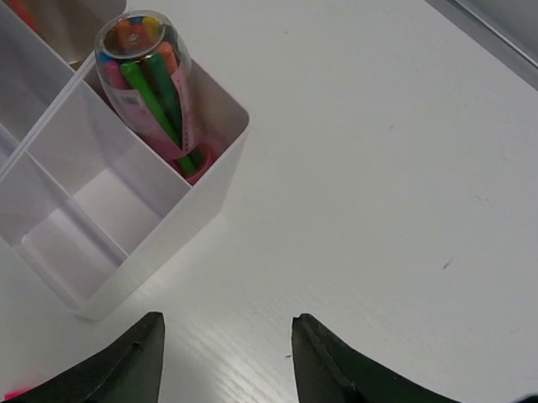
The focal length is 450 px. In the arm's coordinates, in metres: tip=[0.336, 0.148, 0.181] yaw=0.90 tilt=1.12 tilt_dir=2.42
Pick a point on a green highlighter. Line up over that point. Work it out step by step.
Green highlighter: pixel (132, 75)
Spot straight below the gripper: (202, 353)
Offset right in the picture ~ -0.043 m
Offset up in the picture ~ 0.127 m
Picture right, in the arm's axes = (cos(yaw), sin(yaw)) = (cos(0.90), sin(0.90)) = (0.622, 0.783)
Picture up, in the arm's axes = (-sin(yaw), cos(yaw)) = (-0.783, 0.622)
Move = offset right * picture right + offset up * picture up = -0.043 * (0.622, 0.783) + 0.127 * (-0.783, 0.622) = (-0.126, 0.045) m
New position = tip + move = (0.336, 0.148) + (-0.126, 0.045) = (0.210, 0.193) m
Distance to move = sqrt((-0.126)**2 + 0.045**2) = 0.134 m
Lined up before the move (within 0.02 m)? 0.134 >= 0.02, so no
